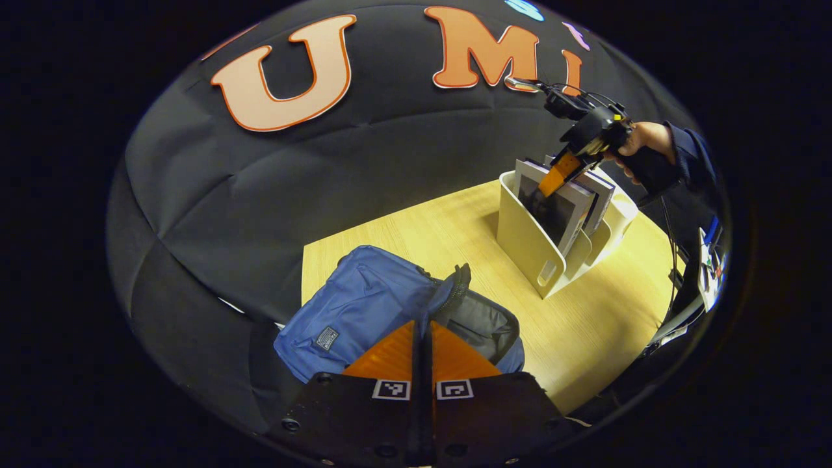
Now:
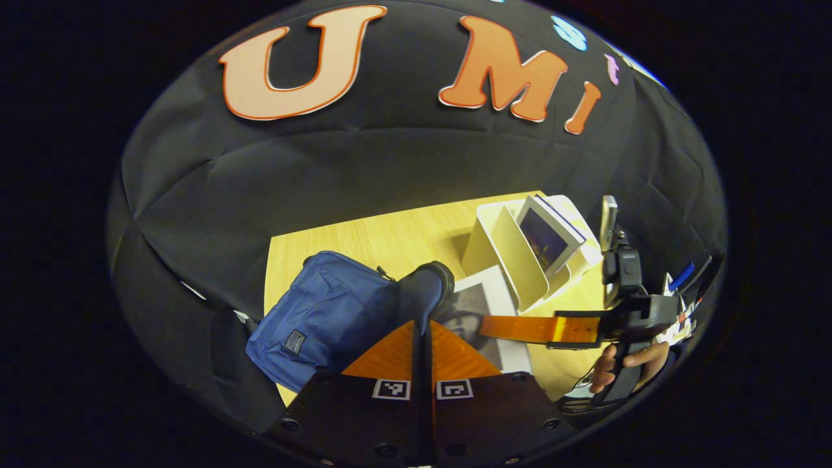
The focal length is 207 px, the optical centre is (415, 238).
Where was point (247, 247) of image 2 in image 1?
[281, 258]
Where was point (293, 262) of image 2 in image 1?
[328, 265]
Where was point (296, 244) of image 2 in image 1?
[329, 248]
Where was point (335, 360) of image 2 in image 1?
hidden
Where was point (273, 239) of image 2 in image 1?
[305, 247]
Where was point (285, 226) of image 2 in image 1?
[316, 232]
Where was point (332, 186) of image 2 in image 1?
[355, 184]
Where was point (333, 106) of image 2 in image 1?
[338, 106]
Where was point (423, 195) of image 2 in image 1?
[447, 182]
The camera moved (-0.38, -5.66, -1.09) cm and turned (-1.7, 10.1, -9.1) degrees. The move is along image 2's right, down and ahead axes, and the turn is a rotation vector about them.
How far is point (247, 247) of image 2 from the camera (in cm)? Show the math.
Match in image 1: (281, 258)
Lens distortion: too large to triangulate
Depth by eye ≈ 51.0 cm
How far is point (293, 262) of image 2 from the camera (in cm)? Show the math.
Match in image 1: (328, 265)
Lens distortion: too large to triangulate
Depth by eye ≈ 51.5 cm
